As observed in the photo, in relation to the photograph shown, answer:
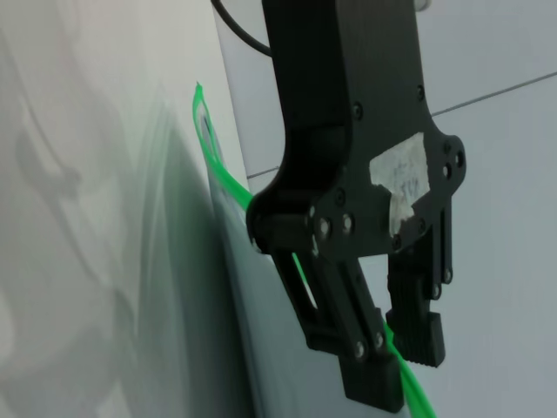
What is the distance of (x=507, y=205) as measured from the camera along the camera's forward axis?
493mm

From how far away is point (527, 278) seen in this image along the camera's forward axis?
474 mm

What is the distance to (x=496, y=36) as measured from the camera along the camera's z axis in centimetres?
53.6

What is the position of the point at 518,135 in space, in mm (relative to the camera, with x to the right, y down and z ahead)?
(222, -71, 505)

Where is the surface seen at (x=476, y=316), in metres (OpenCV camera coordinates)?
(0.174, 0.096, 0.481)

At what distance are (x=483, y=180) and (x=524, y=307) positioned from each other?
0.399ft

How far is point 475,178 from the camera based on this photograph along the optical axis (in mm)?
507

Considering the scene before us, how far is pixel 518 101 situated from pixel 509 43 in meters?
0.064

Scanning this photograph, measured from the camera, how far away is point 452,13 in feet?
1.822

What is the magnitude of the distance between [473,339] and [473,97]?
23.5cm

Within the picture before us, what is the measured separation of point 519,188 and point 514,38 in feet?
0.509

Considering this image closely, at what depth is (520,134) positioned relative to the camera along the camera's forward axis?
50.4 cm

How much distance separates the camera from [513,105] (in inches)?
20.17

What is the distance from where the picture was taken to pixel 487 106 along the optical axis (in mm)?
520

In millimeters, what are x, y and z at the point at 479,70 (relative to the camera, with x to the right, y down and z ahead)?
(196, -141, 535)

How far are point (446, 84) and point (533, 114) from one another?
8.8 centimetres

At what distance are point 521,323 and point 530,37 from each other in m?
0.277

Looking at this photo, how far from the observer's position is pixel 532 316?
0.466 m
